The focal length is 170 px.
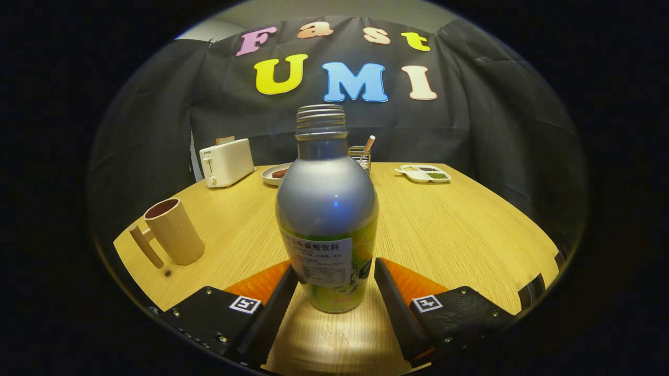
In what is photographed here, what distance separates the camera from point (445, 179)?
0.429m

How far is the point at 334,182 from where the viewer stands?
0.283 ft

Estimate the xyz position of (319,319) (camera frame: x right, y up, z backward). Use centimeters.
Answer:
(-1.9, -13.8, -12.2)

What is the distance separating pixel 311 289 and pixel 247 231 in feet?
0.691

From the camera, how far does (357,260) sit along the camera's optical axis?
100 mm

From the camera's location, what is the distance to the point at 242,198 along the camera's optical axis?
1.354 ft

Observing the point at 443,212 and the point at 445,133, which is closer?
the point at 443,212

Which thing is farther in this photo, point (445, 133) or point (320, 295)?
point (445, 133)

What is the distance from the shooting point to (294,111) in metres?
0.754

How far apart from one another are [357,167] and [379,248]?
168mm

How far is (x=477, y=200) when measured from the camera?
0.316 meters

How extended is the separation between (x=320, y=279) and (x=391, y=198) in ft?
0.993

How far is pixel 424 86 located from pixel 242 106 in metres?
1.000

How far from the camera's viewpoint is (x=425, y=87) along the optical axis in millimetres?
617

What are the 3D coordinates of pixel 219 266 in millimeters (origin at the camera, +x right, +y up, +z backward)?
(-175, -119, -184)

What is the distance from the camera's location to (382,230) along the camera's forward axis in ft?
0.860

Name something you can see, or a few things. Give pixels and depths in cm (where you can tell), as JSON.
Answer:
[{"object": "wooden table", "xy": [460, 230], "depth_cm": 23.2}, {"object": "wire holder", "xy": [360, 156]}, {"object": "divided tray", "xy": [424, 173], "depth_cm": 47.7}, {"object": "plate", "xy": [268, 179], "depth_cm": 47.6}, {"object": "toaster", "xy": [226, 162], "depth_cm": 49.0}, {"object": "bottle", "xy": [328, 209], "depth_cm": 8.3}]

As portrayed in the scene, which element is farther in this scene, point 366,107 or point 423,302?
point 366,107
